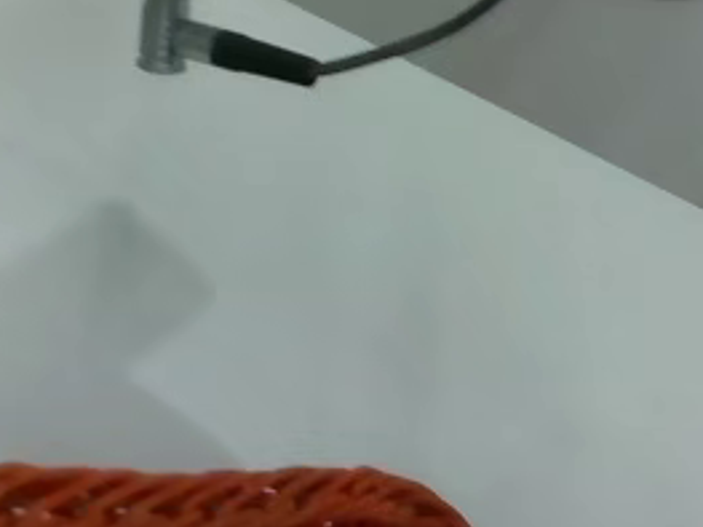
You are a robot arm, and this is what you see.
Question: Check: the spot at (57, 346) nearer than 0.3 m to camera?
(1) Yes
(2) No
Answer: (2)

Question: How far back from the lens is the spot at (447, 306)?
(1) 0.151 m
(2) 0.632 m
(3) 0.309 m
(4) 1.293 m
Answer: (2)

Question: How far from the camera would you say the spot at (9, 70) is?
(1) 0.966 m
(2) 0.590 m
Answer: (2)

